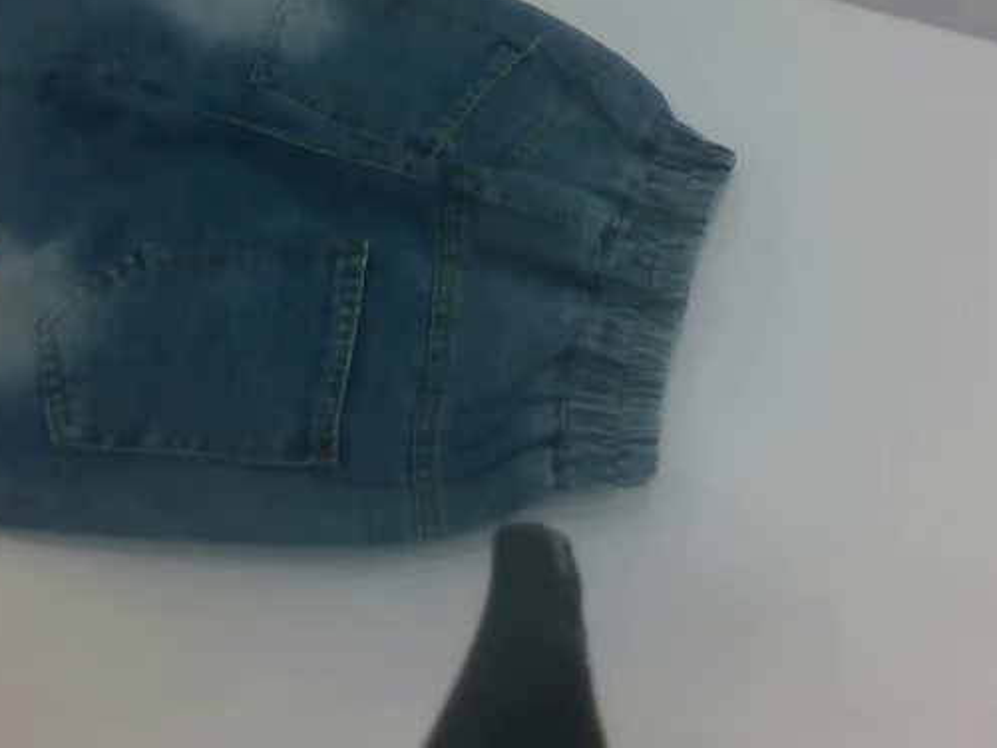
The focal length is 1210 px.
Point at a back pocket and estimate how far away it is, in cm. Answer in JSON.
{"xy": [188, 351], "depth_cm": 49.6}
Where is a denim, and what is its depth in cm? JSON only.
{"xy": [303, 239], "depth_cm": 52.8}
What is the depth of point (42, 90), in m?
0.587
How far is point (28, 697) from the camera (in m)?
0.409
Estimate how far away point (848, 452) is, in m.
0.477
